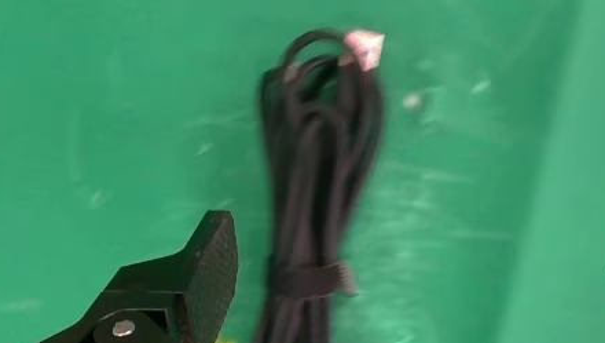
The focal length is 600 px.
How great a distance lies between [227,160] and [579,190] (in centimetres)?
13.3

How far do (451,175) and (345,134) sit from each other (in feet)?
0.143

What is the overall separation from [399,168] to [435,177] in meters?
0.014

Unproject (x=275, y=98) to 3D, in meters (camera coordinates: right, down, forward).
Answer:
(-0.009, -0.026, 0.219)

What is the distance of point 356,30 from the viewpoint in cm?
22.0

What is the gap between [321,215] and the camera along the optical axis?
216 millimetres

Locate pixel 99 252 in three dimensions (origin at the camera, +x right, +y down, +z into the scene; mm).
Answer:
(-78, 32, 247)

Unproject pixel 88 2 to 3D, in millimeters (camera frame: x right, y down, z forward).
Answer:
(-77, -62, 237)

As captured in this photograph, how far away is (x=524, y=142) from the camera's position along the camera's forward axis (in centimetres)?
21.5

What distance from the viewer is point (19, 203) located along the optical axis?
0.823 ft

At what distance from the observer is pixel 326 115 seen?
21.0 cm

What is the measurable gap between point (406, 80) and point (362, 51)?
19mm

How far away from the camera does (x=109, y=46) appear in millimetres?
237

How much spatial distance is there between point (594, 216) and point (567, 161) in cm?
2.4

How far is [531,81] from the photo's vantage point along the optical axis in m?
0.215

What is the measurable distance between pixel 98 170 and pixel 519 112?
0.162 metres

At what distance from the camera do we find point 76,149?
0.244 metres

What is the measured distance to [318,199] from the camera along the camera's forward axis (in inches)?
8.49
